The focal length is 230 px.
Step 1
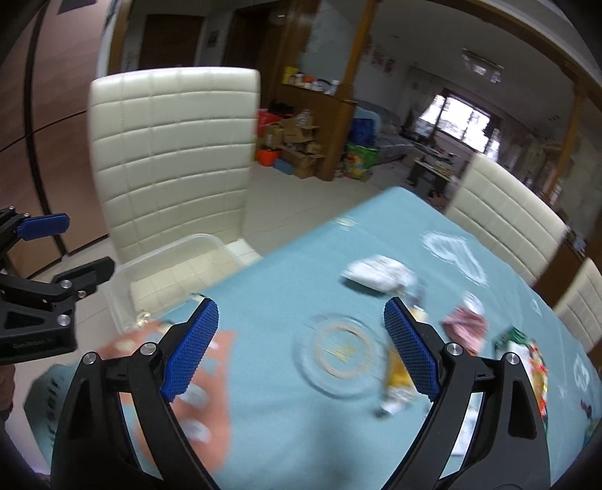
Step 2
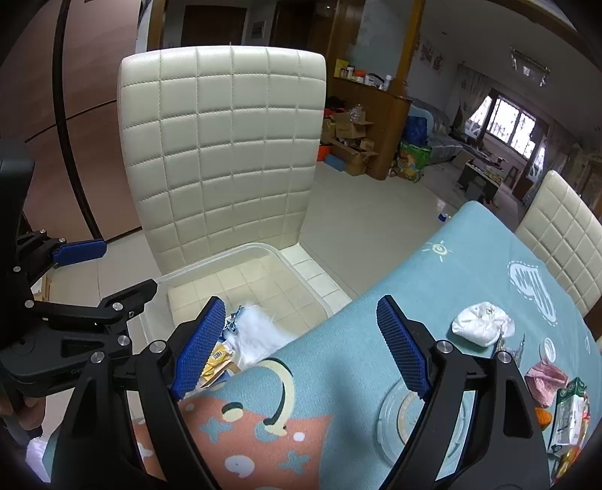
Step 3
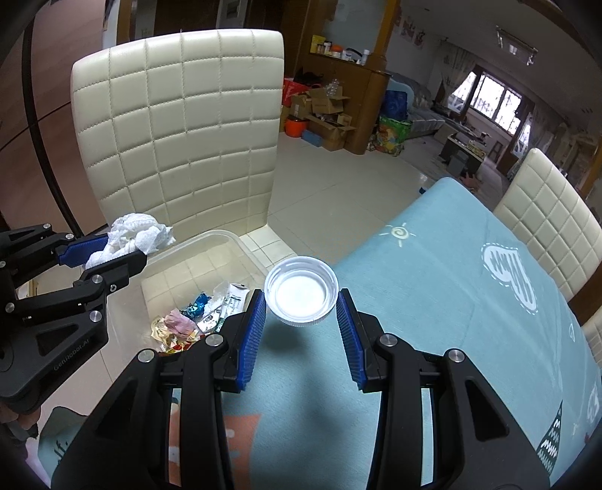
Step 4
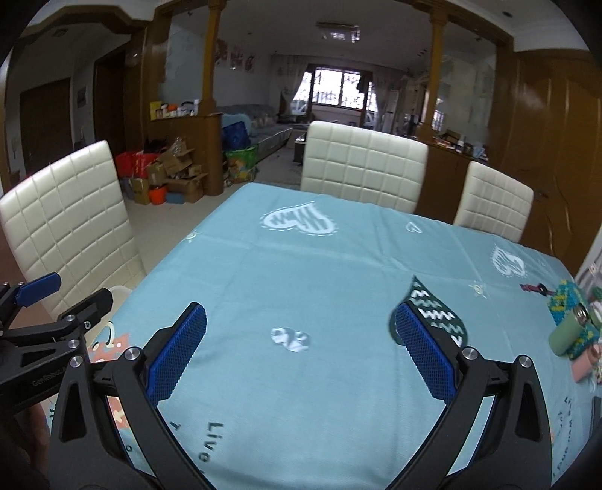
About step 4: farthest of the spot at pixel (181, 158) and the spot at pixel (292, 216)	spot at pixel (181, 158)
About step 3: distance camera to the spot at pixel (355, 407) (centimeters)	13
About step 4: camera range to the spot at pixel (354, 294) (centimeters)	35
